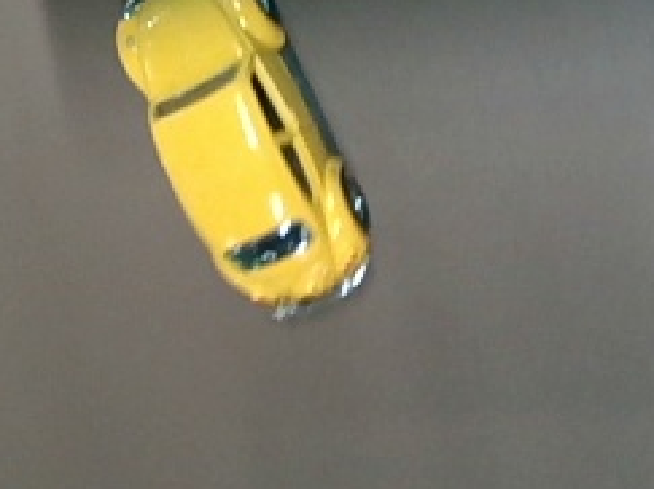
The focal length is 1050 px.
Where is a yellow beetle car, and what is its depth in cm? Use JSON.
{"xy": [273, 202], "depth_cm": 30.2}
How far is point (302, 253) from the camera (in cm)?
30.8
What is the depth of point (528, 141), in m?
0.316
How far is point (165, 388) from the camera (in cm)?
35.2
